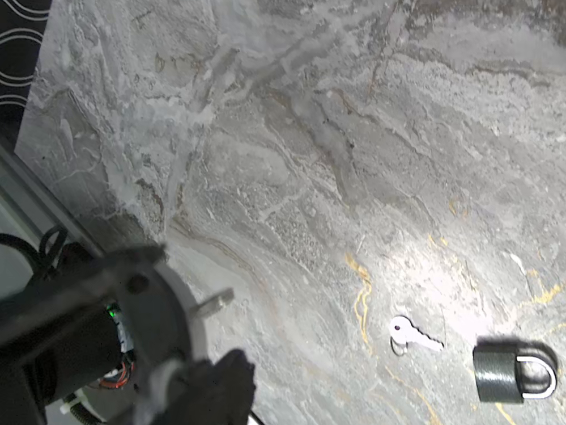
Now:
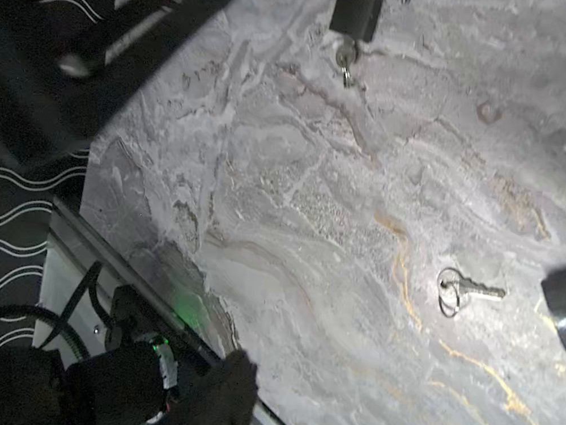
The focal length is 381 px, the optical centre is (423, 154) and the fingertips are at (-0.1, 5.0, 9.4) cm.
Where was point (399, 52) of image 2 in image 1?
[389, 126]
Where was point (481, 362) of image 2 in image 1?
[415, 389]
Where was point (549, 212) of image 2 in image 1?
[489, 298]
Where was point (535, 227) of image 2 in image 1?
[476, 305]
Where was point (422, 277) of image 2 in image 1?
[379, 317]
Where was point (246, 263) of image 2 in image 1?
[214, 258]
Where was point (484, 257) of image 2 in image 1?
[432, 316]
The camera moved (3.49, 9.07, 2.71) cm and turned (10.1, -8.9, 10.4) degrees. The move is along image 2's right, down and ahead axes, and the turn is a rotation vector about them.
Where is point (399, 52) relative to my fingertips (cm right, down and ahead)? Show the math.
Same point in image 1: (389, 126)
Lens distortion: small
Without the rotation = (389, 126) rotated by (-10.1, 8.9, -10.4) degrees = (450, 194)
Disparity in y = 194 - 52 = 142 px
Pixels from centre = 194 - 154 = 40 px
Depth = (focal length × move down - pixels from centre × move ahead) / disparity = (381 × 9.07 - 40 × 2.71) / 142 = (3455.67 - 108.4) / 142 = 3347.27 / 142 = 23.6 cm
Right of the camera ≈ -1.5 cm
Down from the camera ≈ -5.9 cm
Offset = (right, down, depth) - fingertips = (-1.5, -5.9, 23.6) - (-0.1, 5.0, 9.4) = (-1.4, -10.9, 14.2) cm
If I closed now, would that point be between the fingertips? no
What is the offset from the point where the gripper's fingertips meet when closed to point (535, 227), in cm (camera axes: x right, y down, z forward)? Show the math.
Same point in image 1: (476, 305)
Lens distortion: small
Without the rotation = (476, 305) rotated by (-10.1, 8.9, -10.4) degrees = (583, 378)
Disparity in y = 378 - 227 = 151 px
Pixels from centre = 378 - 154 = 224 px
Depth = (focal length × move down - pixels from centre × move ahead) / disparity = (381 × 9.07 - 224 × 2.71) / 151 = (3455.67 - 607.04) / 151 = 2848.63 / 151 = 18.9 cm
Right of the camera ≈ 5.5 cm
Down from the camera ≈ 3.4 cm
Offset = (right, down, depth) - fingertips = (5.5, 3.4, 18.9) - (-0.1, 5.0, 9.4) = (5.6, -1.6, 9.5) cm
If I closed now, would that point be between the fingertips? no
